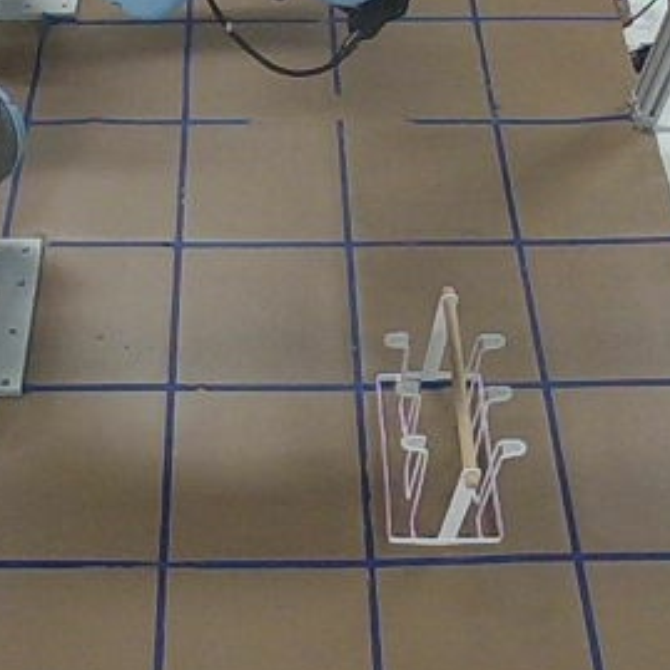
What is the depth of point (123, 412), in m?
1.16
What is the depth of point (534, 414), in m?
1.15
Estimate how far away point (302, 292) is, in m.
1.25
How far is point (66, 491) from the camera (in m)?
1.11
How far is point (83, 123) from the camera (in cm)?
141.3
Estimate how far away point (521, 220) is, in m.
1.32
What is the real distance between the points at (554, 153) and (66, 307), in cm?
76.3
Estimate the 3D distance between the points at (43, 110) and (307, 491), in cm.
77.0
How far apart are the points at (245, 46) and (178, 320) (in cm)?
56.0
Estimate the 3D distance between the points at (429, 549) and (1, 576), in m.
0.49
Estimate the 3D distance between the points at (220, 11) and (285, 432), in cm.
82.5
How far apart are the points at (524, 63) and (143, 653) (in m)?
1.11
